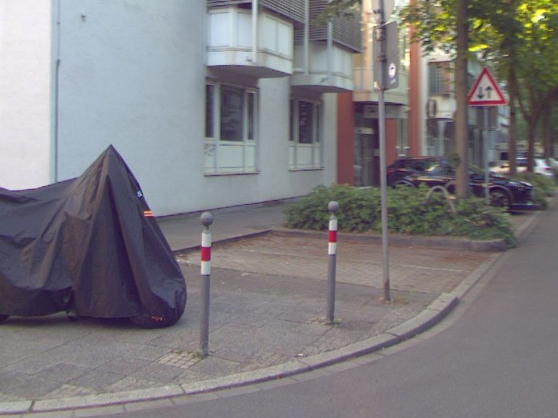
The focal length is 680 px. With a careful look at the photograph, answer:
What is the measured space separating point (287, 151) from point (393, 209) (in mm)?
7729

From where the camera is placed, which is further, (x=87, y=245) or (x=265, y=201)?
(x=265, y=201)

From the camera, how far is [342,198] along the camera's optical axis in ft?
42.1

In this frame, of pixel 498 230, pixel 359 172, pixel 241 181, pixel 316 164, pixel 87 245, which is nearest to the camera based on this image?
pixel 87 245

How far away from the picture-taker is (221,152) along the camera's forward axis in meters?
16.2

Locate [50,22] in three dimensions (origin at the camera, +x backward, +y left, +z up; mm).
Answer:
(-10748, 3692, 2896)

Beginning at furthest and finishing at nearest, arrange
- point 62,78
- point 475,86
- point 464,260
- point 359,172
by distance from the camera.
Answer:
point 359,172 > point 475,86 > point 62,78 > point 464,260

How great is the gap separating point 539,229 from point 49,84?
9.85 metres

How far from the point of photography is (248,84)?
17.3 metres

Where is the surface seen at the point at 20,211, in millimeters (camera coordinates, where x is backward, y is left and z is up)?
(-5976, 2250, -9)

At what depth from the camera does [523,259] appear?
996cm

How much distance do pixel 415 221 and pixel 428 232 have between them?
1.28 ft

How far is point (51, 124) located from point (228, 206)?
626cm

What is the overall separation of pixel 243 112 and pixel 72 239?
11459 millimetres

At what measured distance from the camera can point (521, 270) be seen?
9.03 meters

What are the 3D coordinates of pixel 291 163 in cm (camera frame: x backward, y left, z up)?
(-1999, -38, 132)

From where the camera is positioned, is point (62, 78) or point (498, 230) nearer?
point (62, 78)

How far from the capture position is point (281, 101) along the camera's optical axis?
1892 centimetres

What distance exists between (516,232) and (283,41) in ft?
22.6

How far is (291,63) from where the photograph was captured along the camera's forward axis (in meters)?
16.8

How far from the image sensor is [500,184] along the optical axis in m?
19.0

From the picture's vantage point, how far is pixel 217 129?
19058 millimetres
